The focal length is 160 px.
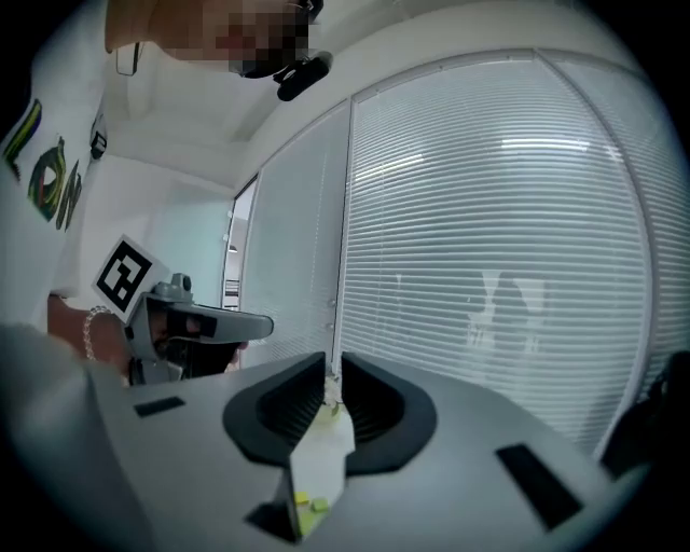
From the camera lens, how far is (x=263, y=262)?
1.088m

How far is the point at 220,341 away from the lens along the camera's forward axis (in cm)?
12.2

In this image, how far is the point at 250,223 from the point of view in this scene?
53.49 inches

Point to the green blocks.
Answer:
[303, 506]

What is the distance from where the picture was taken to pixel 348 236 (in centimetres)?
64.7

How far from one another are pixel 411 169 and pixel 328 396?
823 millimetres

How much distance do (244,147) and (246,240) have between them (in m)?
2.004

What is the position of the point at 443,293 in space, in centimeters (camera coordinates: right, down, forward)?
(28.8, 5.9, 41.9)

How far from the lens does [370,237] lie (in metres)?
0.588

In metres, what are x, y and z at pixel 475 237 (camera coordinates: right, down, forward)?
(0.370, -0.098, 0.373)

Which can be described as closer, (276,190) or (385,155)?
(385,155)

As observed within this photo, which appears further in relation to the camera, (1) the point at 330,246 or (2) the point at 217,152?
(2) the point at 217,152

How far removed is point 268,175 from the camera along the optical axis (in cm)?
126.7

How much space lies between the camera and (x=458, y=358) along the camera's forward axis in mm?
369

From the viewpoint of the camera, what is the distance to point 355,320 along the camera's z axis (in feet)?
1.936

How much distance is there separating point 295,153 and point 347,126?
47.9cm

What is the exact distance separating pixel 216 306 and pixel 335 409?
2.193m

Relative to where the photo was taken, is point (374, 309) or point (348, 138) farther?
point (348, 138)
